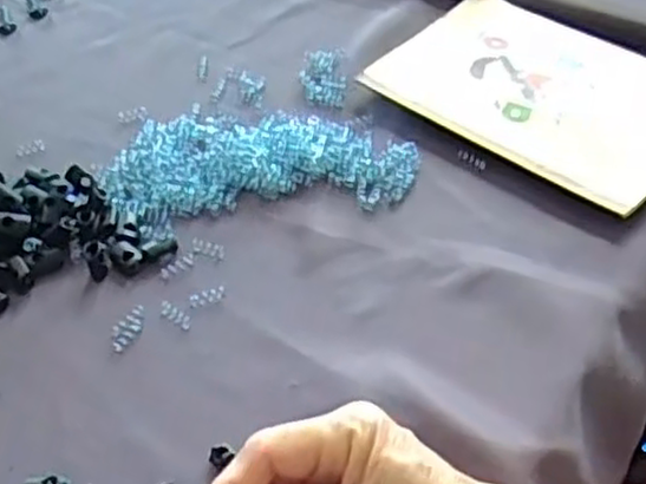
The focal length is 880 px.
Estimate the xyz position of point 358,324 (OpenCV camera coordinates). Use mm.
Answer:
(19, 44, 465)

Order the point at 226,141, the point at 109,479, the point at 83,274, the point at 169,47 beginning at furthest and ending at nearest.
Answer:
the point at 169,47 > the point at 226,141 > the point at 83,274 > the point at 109,479

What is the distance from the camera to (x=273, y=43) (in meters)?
0.672

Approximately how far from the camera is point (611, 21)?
62.5cm

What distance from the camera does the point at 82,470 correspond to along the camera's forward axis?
41.6 cm

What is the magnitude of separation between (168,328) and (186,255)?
0.176ft

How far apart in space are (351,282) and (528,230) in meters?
0.109

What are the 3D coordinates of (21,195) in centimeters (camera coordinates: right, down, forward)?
(-18.1, -2.8, 53.1)

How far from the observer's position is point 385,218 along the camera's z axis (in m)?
0.525

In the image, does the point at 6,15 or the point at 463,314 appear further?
the point at 6,15

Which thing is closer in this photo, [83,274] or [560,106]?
[83,274]

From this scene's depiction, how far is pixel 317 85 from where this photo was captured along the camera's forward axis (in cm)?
61.9

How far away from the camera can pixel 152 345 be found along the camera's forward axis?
1.536ft

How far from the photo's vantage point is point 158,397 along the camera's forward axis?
443mm

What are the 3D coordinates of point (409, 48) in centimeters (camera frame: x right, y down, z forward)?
(6.1, -13.7, 62.1)

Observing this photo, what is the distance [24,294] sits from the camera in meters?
0.500

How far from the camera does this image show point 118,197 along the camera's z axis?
0.544 meters

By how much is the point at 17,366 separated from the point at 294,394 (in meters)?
0.150

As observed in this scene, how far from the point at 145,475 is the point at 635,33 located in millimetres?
449

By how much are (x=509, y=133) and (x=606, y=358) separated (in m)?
0.171

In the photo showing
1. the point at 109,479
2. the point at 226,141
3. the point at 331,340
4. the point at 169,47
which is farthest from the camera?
the point at 169,47

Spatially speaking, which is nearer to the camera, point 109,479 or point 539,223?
point 109,479

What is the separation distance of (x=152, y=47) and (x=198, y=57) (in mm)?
52
